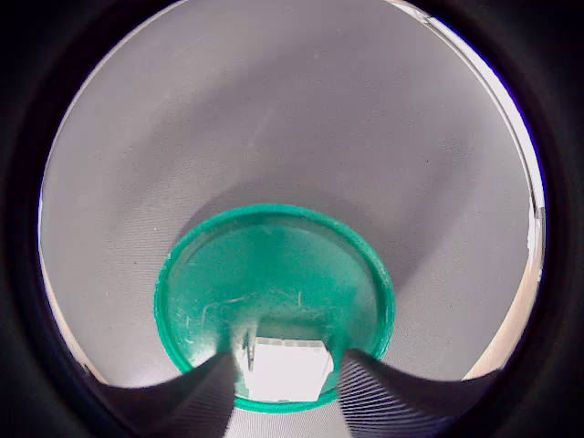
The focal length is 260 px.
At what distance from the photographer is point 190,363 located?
76 millimetres

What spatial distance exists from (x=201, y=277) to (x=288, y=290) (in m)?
0.028

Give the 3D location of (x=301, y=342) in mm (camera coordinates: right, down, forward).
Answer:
(2, 36, 73)

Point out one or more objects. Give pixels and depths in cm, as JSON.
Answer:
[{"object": "small white terminal", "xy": [289, 369], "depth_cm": 6.5}, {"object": "green lid", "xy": [273, 265], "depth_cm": 7.7}]

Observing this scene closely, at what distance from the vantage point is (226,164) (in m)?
0.076

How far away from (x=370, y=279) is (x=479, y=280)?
73mm

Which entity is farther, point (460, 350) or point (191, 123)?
point (460, 350)

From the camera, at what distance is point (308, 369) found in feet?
0.214

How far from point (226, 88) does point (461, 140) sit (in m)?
0.102

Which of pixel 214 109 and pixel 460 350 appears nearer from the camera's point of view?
pixel 214 109

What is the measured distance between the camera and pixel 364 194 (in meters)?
0.081

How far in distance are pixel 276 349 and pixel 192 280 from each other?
0.113ft

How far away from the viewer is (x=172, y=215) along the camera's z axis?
0.075 metres

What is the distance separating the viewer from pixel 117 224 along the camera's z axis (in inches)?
2.86

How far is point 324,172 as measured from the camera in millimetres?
79

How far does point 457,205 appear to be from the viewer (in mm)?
86

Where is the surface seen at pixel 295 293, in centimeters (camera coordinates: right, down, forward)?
(0.0, 2.1, 7.9)

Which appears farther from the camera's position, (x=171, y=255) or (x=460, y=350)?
(x=460, y=350)
